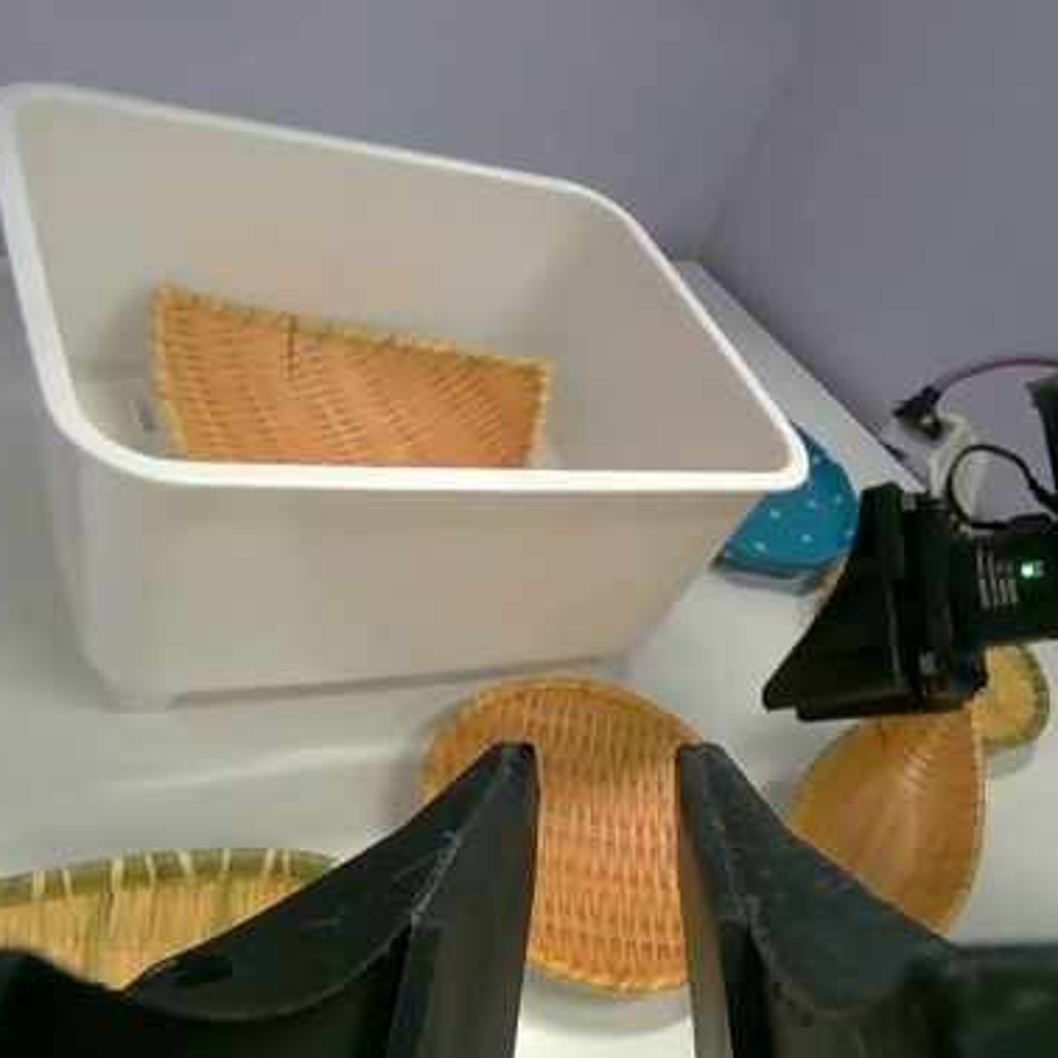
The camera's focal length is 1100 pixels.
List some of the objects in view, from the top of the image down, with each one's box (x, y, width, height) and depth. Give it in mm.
1. oval wicker basket: [151, 285, 400, 182], 586 mm
2. oval wicker basket: [423, 677, 274, 317], 507 mm
3. oval wicker basket: [792, 711, 193, 218], 642 mm

